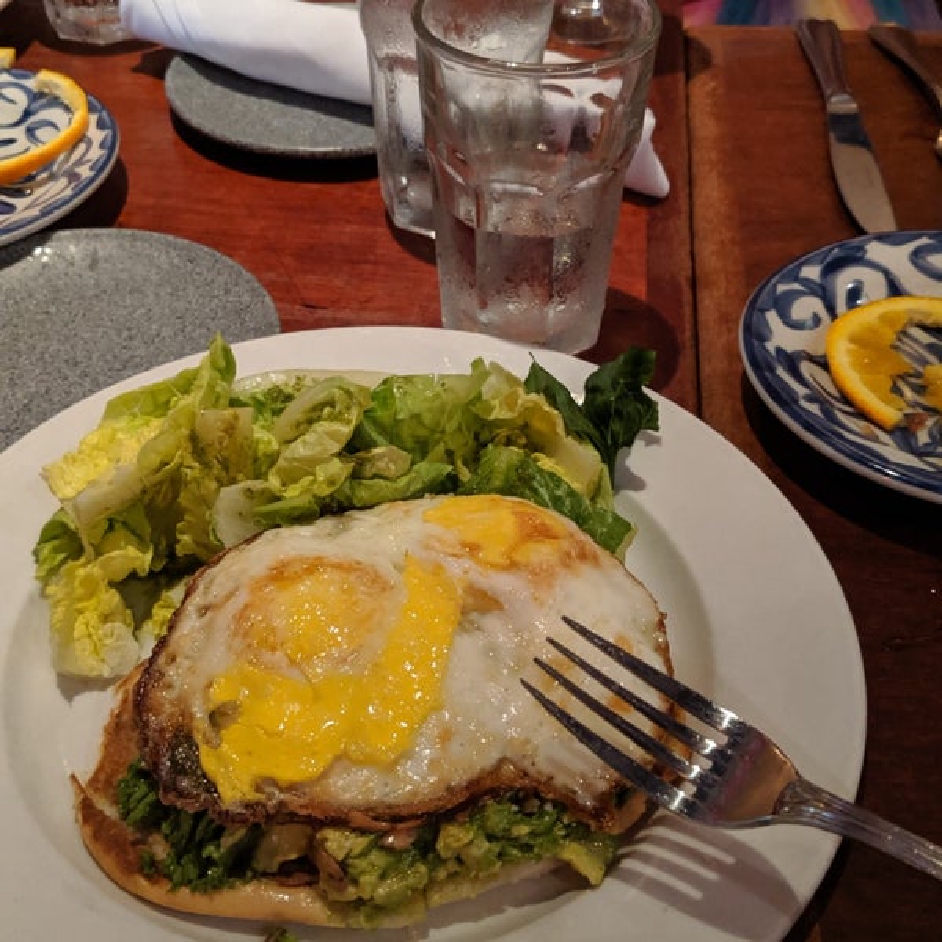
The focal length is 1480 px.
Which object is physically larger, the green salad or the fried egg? the green salad
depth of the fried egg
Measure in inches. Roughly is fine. roughly 18 inches
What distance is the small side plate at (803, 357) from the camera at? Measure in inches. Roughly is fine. roughly 24 inches
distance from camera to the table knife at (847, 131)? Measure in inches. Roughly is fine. roughly 30 inches
